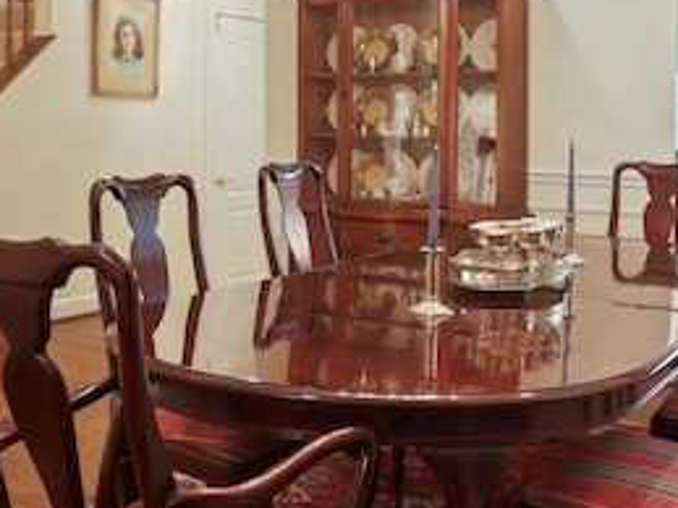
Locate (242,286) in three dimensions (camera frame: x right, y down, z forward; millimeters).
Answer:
(-253, 79, 2566)

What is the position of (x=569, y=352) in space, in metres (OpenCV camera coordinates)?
(0.45, 0.18, 1.90)

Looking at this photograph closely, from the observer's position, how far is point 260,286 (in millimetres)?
2559

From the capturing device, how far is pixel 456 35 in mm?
4609

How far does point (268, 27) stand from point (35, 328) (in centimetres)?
443

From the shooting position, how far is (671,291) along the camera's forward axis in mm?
2540

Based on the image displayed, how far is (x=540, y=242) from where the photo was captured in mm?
2613

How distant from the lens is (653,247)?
3.38 m

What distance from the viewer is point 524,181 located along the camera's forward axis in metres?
4.81

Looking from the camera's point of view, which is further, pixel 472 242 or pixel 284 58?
pixel 284 58

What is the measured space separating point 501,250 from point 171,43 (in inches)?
188

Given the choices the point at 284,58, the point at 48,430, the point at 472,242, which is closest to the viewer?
the point at 48,430

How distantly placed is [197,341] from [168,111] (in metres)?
5.06

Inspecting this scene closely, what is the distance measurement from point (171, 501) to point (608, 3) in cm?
384

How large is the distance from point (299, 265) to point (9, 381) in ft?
6.16

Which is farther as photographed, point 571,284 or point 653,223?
point 653,223

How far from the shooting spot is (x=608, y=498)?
1947 millimetres

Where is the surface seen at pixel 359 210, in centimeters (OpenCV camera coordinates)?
(11, -23, 488)

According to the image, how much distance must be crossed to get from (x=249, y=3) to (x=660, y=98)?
369 cm

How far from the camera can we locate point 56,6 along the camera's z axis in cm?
594

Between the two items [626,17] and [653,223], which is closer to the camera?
[653,223]

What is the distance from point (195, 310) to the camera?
2.26 meters

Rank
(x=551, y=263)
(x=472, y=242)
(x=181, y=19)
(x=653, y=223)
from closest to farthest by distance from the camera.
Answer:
1. (x=551, y=263)
2. (x=653, y=223)
3. (x=472, y=242)
4. (x=181, y=19)
